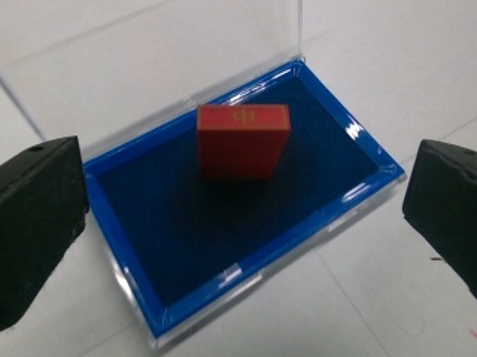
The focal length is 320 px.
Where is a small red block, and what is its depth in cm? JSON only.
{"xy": [243, 140], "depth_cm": 12.3}
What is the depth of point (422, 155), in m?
0.08
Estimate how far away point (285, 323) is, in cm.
13.8
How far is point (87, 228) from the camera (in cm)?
15.3
